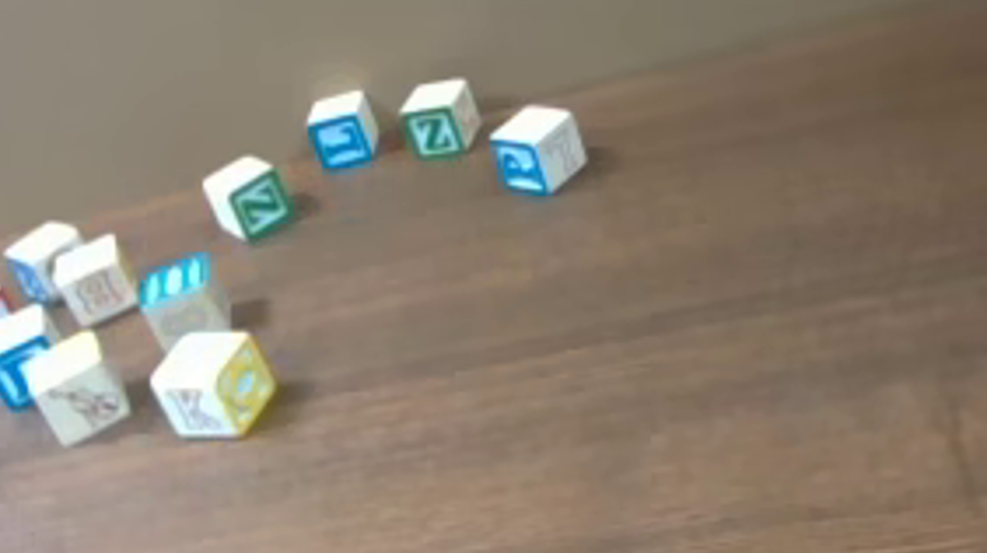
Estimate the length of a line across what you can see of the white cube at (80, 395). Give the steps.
True size ≈ 3.8 cm
Edge pixels: (57, 348), (97, 430)
Apparent size = sqrt((97 - 57)^2 + (430 - 348)^2) = 91 px
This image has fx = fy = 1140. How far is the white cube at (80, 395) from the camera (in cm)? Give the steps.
Depth = focal length * true size / apparent size = 1140 * 3.8 / 91 = 47.6 cm
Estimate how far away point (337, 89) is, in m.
0.648
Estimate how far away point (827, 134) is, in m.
0.513
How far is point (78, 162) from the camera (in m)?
0.675
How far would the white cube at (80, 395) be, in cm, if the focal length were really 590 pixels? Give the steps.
Depth = focal length * true size / apparent size = 590 * 3.8 / 91 = 24.6 cm
